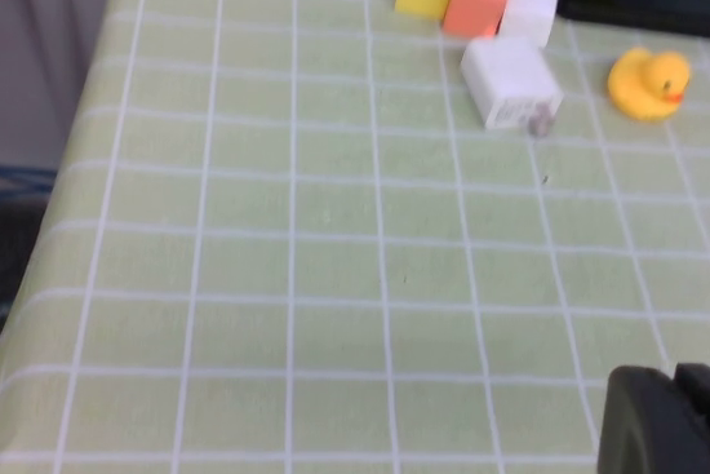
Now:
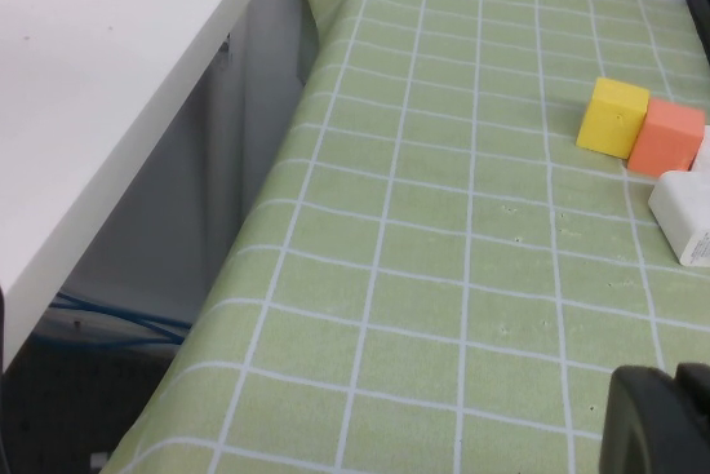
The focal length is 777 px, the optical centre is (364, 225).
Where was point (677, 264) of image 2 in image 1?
[483, 128]
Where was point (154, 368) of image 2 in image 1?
[27, 217]
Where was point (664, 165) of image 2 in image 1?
[474, 29]
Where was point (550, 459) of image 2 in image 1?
[368, 332]
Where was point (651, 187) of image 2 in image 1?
[462, 52]
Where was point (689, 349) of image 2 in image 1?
[490, 211]
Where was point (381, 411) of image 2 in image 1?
[220, 312]
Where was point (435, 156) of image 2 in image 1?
[258, 38]
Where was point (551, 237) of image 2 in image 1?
[371, 115]
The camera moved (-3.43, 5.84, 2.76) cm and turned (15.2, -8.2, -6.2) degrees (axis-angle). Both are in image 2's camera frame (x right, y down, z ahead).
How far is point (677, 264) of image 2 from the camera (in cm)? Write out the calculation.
Match in image 1: (483, 128)
Lens distortion: small
Corrected for the turn = (483, 128) rotated by (-15.2, 8.2, 6.2) degrees = (600, 356)
Shift in y = 356 − 264 = 92 px
Pixels from centre = 356 − 225 = 131 px
Depth = (focal length × move down − pixels from centre × move ahead) ÷ shift = (777 × 5.84 − 131 × 2.76) ÷ 92 = (4537.68 − 361.56) ÷ 92 = 4176.12 ÷ 92 = 45.4 cm
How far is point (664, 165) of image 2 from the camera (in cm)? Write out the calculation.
Match in image 1: (474, 29)
Lens distortion: small
Corrected for the turn = (474, 29) rotated by (-15.2, 8.2, 6.2) degrees = (596, 255)
Shift in y = 255 − 165 = 90 px
Pixels from centre = 255 − 225 = 30 px
Depth = (focal length × move down − pixels from centre × move ahead) ÷ shift = (777 × 5.84 − 30 × 2.76) ÷ 90 = (4537.68 − 82.8) ÷ 90 = 4454.88 ÷ 90 = 49.5 cm
